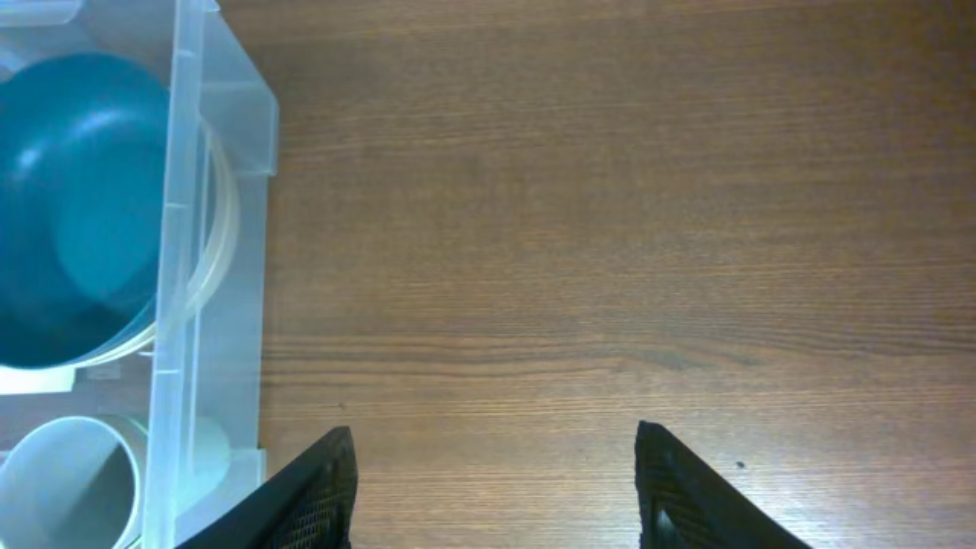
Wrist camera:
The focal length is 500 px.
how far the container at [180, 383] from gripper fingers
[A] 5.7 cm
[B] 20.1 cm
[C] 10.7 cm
[B]
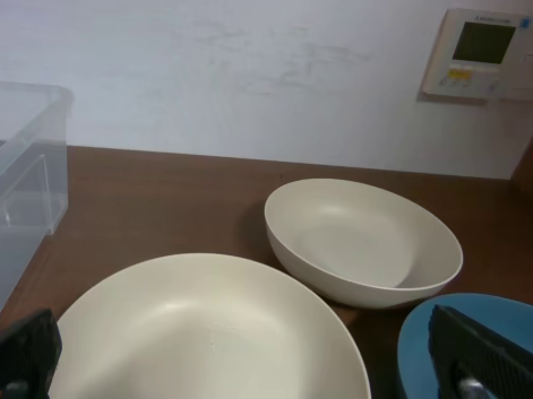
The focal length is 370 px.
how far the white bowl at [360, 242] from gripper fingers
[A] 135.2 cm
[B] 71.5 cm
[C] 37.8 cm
[C]
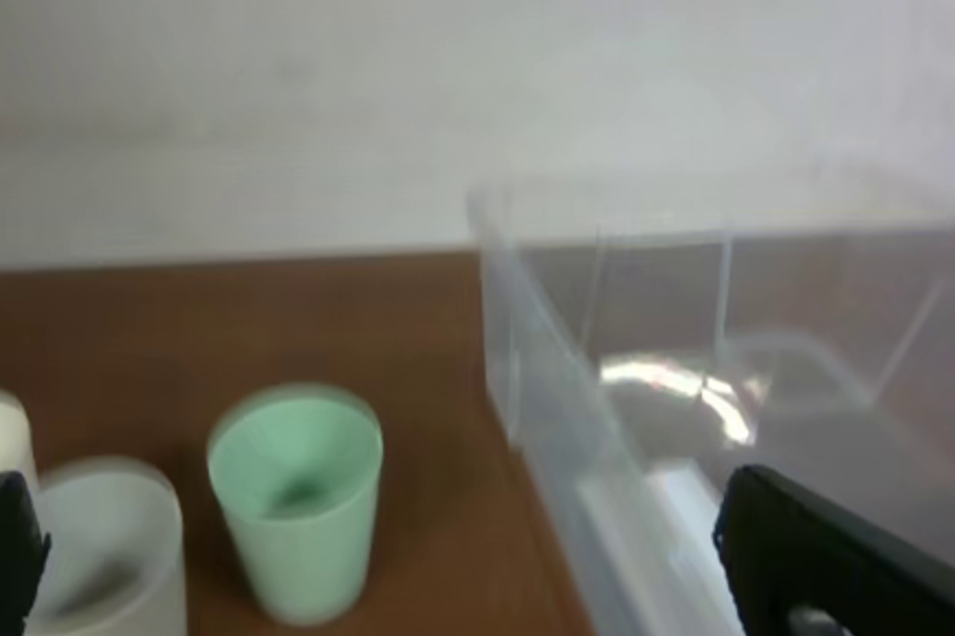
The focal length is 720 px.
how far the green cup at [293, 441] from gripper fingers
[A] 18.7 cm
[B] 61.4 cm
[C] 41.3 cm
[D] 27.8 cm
[D]
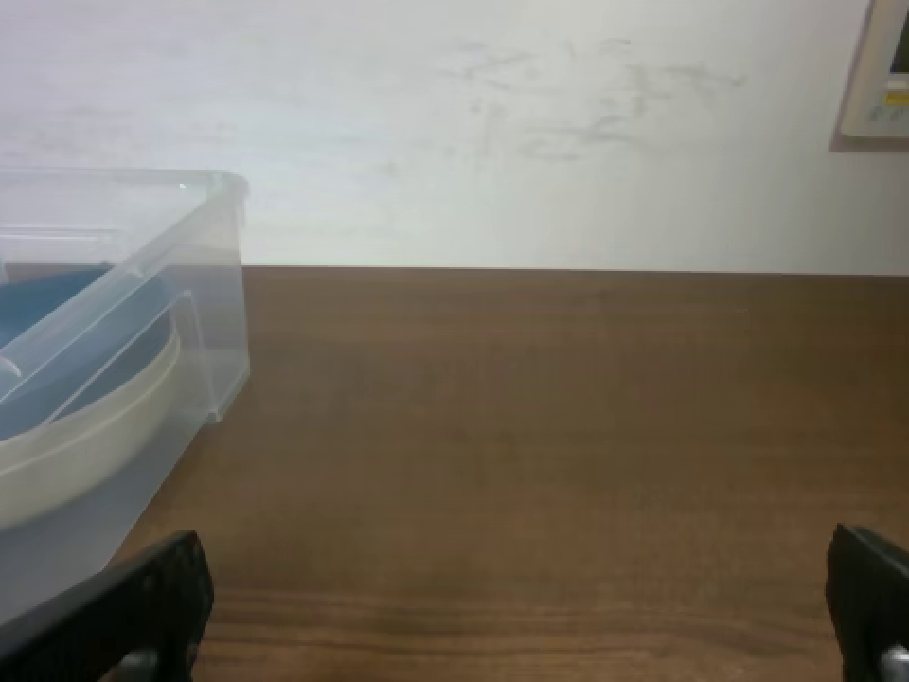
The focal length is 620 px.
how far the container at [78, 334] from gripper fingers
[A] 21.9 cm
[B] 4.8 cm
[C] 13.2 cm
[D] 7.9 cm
[A]
